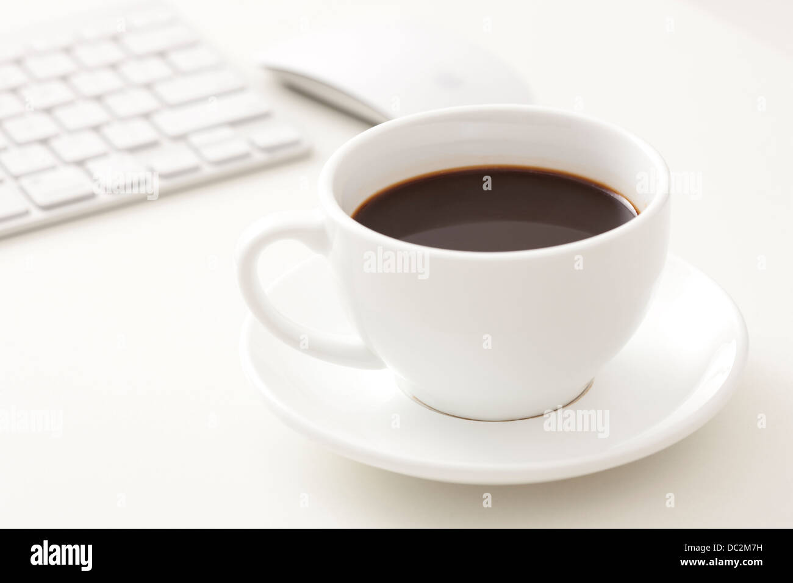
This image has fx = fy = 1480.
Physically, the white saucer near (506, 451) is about 12.7 centimetres in length.
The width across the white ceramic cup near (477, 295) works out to 11.0 centimetres.
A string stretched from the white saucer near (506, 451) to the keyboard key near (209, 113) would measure 23.4 centimetres.
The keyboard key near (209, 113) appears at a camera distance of 56.3 centimetres.
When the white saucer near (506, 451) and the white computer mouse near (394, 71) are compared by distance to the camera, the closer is the white saucer.
